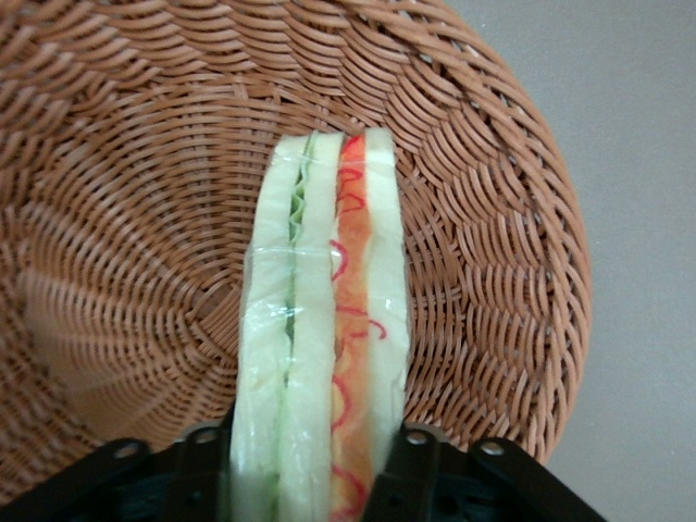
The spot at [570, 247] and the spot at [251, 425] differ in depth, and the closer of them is the spot at [251, 425].
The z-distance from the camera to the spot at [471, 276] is 19.7 cm.
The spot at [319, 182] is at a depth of 14.8 cm.
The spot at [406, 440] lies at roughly 11.5 cm from the camera.
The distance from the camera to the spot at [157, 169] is 19.1 cm.
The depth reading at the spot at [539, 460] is 17.7 cm.
